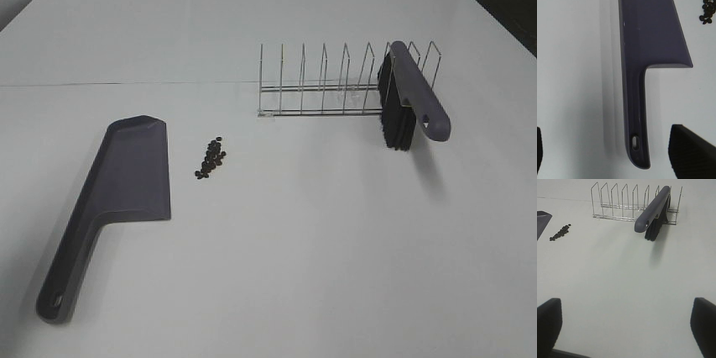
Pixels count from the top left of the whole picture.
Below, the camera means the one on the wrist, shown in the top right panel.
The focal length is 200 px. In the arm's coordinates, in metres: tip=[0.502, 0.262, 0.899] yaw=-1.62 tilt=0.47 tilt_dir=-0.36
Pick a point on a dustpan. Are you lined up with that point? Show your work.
Dustpan: pixel (650, 34)
Going straight down, the gripper lands at: (583, 118)
Gap right in the image ≈ 0.108 m
Gap up in the image ≈ 0.137 m
Image right, in the arm's axes = (cos(yaw), sin(yaw)) = (cos(-1.62), sin(-1.62)) = (-0.049, -0.999)
Image up, in the arm's axes = (-sin(yaw), cos(yaw)) = (0.999, -0.049)
Move = gap right × image right + gap up × image up = 0.108 × (-0.049, -0.999) + 0.137 × (0.999, -0.049) = (0.132, -0.115) m
New position = tip + move = (0.502, 0.262) + (0.132, -0.115) = (0.634, 0.147) m
Length of the move = √(0.132² + (-0.115)²) = 0.175 m
Lined up (within 0.02 m)? 0.175 ≥ 0.02, so no
